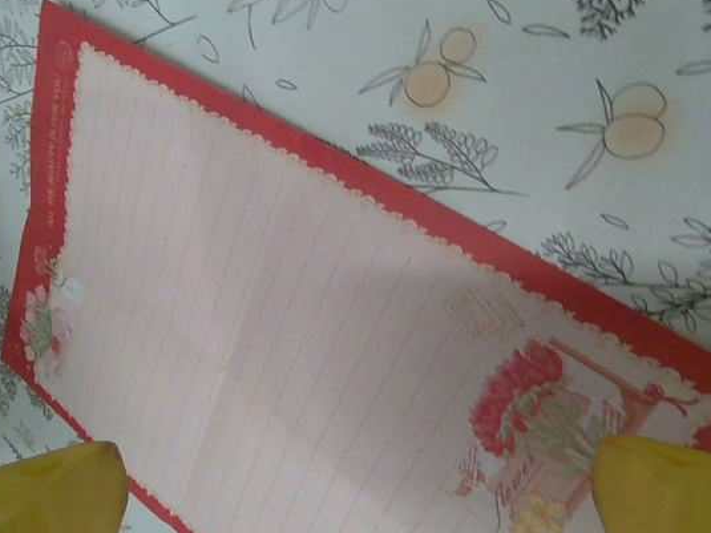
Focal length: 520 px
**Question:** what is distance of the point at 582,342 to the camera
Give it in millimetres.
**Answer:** 118 millimetres

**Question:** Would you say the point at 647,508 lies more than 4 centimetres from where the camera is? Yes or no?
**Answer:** Yes

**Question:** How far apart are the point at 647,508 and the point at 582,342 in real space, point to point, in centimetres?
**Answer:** 4.5 centimetres

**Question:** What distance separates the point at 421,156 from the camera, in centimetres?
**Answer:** 13.0 centimetres

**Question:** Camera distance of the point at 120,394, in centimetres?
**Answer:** 21.2 centimetres

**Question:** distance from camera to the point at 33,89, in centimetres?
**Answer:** 20.5 centimetres

